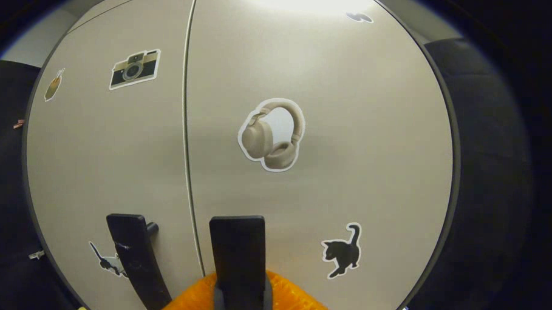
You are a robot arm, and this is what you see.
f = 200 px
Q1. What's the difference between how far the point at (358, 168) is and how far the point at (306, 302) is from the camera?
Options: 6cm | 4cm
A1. 6cm

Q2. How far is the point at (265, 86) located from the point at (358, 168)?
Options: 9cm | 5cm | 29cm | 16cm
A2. 9cm

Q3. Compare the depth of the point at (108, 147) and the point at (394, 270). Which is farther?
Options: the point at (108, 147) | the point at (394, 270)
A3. the point at (394, 270)

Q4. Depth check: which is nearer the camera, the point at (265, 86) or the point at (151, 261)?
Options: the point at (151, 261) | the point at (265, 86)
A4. the point at (151, 261)

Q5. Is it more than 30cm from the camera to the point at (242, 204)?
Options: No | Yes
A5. No

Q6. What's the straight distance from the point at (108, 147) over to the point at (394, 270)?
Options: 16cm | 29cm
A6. 29cm

